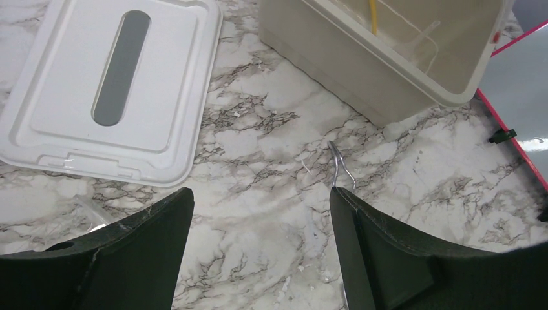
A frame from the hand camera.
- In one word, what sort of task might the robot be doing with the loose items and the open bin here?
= Sorting
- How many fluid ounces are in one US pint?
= 16 fluid ounces
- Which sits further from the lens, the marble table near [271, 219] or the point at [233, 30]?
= point at [233, 30]
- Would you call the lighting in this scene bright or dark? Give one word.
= Bright
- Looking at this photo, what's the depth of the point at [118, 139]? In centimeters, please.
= 33.4
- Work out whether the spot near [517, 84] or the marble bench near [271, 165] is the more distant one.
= spot near [517, 84]
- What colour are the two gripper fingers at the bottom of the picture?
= Black or dark grey
